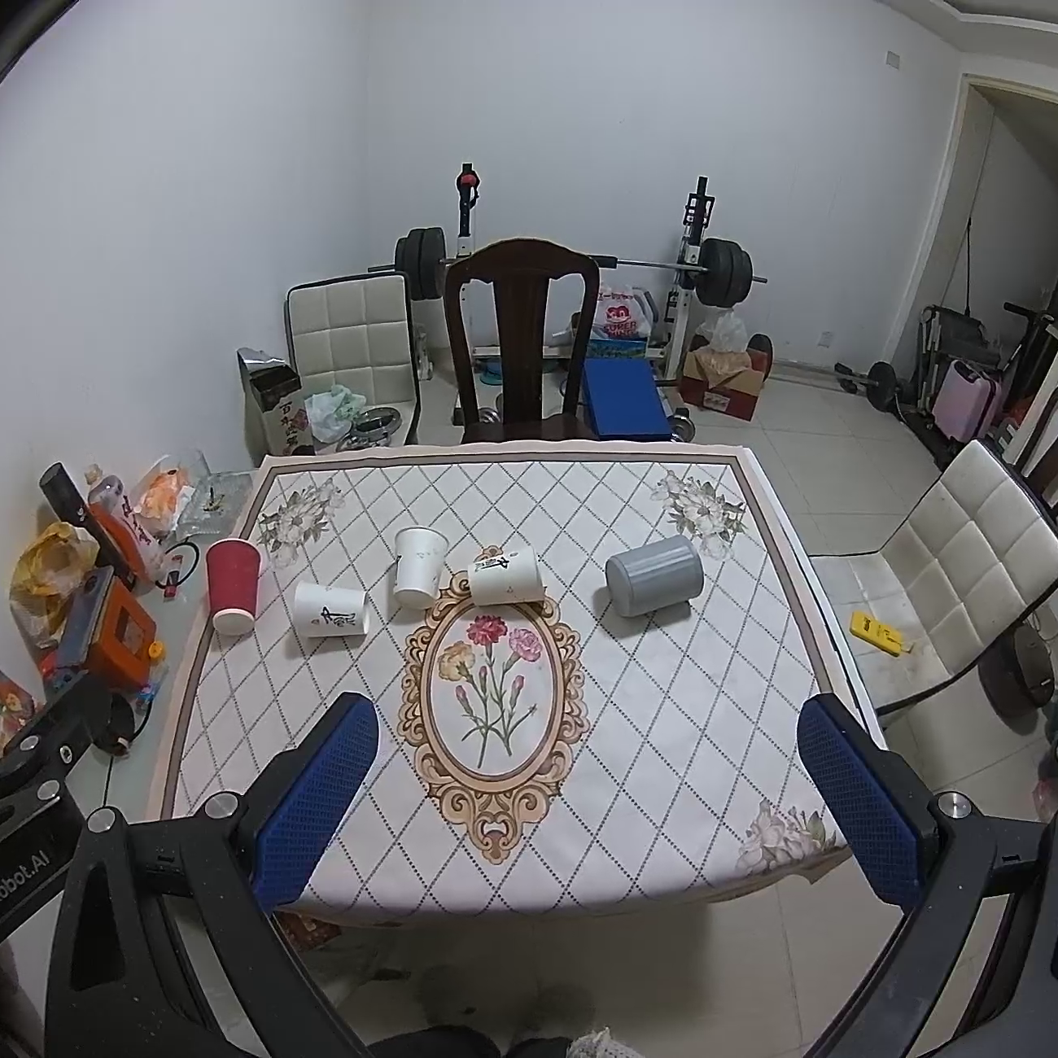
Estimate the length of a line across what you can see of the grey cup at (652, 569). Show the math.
Actual span ≈ 8.5 cm
Edges: (645, 545), (664, 609)
Span in the image = √((664 − 645)² + (609 − 545)²) = 67 px
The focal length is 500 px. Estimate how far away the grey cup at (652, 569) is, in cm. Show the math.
Distance from the camera = focal length × actual span / span in the image = 500 × 8.5 / 67 = 63.4 cm
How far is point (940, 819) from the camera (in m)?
0.061
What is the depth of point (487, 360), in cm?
242.4
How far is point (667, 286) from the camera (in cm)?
235.0
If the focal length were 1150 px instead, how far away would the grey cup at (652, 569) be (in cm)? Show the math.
Distance from the camera = focal length × actual span / span in the image = 1150 × 8.5 / 67 = 145.9 cm
